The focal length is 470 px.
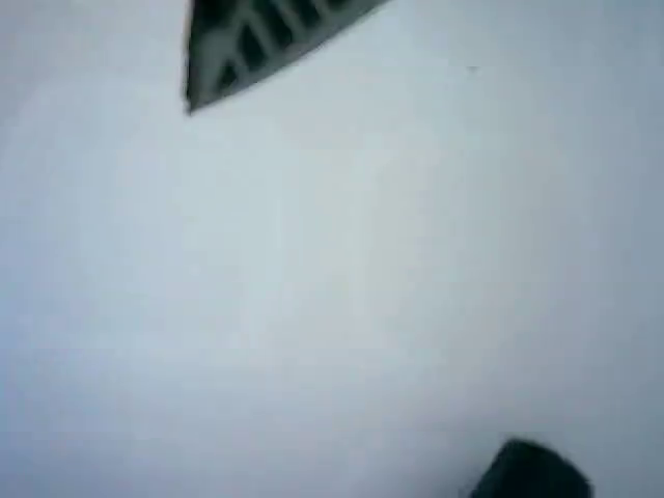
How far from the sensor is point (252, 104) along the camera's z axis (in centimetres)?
20.2

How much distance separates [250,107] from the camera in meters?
0.20

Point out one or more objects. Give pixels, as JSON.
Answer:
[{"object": "sleeve", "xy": [531, 472]}]
